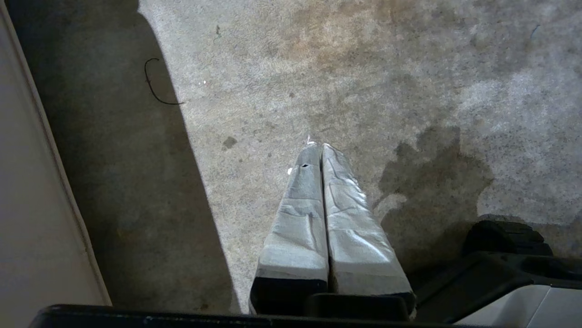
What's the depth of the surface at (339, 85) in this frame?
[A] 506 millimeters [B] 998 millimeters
A
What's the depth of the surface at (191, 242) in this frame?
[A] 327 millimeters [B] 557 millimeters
B
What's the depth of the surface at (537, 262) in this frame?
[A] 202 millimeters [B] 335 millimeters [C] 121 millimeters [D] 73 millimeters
B
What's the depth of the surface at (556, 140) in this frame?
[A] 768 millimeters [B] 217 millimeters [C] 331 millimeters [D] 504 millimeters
D
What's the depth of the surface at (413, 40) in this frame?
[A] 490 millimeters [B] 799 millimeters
A
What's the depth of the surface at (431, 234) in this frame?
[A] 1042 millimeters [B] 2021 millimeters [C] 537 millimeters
C
